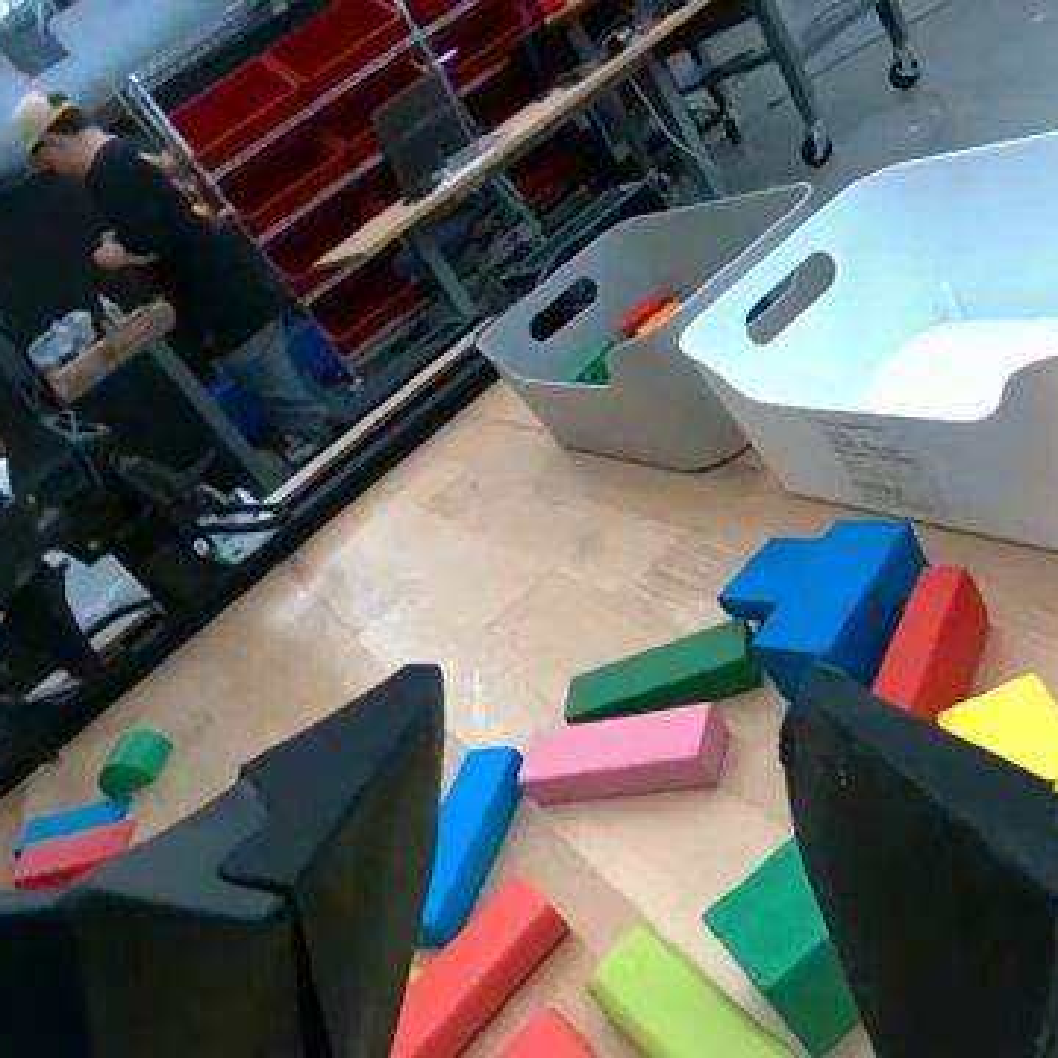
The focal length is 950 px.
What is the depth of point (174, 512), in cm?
71.3
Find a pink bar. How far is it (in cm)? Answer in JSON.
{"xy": [656, 750], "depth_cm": 32.2}
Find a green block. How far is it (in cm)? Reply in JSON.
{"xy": [768, 915], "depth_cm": 23.4}
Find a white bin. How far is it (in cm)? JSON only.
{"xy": [1015, 245], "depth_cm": 39.2}
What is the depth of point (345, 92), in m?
3.718
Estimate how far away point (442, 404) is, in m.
0.797
